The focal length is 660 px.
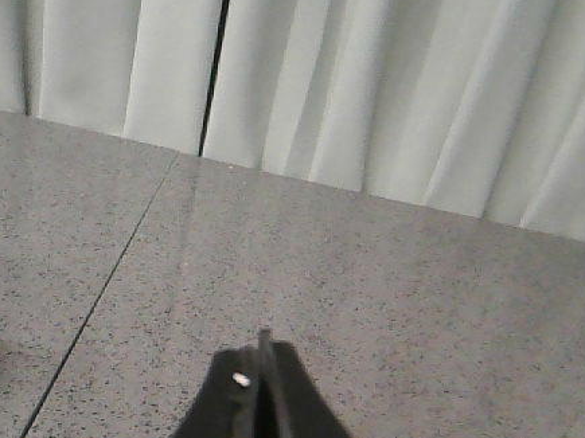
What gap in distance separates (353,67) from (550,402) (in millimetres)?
368

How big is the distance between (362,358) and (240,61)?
0.351 m

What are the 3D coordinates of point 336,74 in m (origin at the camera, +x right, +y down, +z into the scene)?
(0.046, -0.152, 0.702)

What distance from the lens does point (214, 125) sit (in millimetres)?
727

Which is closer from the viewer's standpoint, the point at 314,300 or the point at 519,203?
the point at 314,300

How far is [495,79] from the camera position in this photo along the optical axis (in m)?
0.690

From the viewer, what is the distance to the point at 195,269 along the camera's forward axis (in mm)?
532

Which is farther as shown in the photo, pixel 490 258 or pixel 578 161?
pixel 578 161

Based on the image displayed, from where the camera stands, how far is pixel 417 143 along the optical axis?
2.415 ft

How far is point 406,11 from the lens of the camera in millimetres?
674

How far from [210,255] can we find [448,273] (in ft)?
0.745

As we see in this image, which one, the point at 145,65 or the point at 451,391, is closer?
the point at 451,391

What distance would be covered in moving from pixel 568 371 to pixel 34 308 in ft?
1.309

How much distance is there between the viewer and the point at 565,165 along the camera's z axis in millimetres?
735

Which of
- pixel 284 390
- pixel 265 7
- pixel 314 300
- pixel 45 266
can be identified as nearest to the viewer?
pixel 284 390

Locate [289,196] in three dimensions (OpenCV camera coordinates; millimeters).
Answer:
(-3, -24, 706)

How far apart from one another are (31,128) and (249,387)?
2.244ft

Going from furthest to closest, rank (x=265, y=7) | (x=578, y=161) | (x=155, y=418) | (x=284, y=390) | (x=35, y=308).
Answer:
(x=578, y=161) → (x=265, y=7) → (x=35, y=308) → (x=155, y=418) → (x=284, y=390)

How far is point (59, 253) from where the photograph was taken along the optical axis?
1.665 feet

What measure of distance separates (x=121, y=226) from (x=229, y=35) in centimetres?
24.1

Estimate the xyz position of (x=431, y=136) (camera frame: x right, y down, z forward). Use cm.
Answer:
(14.9, -9.0, 73.1)

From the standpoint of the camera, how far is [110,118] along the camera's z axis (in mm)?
739

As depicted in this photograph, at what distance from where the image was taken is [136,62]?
0.700 metres
